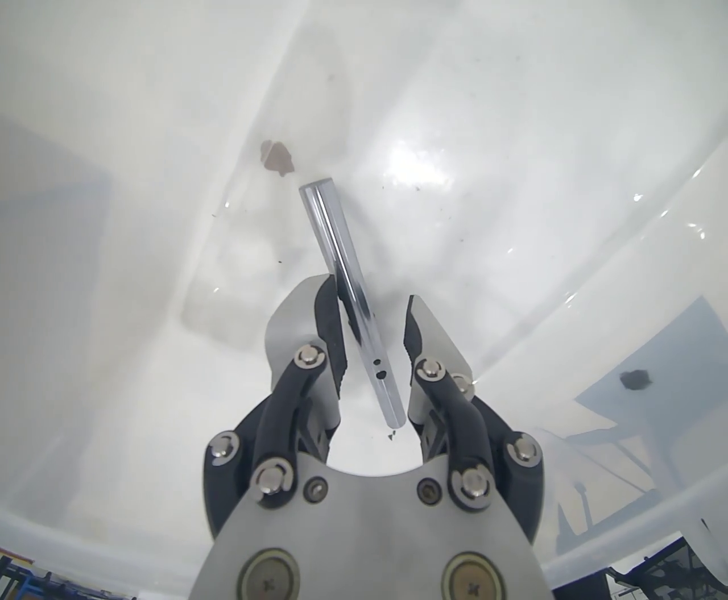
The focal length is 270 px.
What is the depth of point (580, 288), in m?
0.140
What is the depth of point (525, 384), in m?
0.174
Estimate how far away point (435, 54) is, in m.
0.090
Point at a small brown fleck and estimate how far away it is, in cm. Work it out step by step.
Position in the image: (277, 159)
Edge pixels: (262, 164), (288, 151)
Apparent size = sqrt((288 - 262)^2 + (164 - 151)^2) = 29 px
True size: about 1.1 cm
Distance = focal length * true size / apparent size = 270 * 1.1 / 29 = 10.2 cm
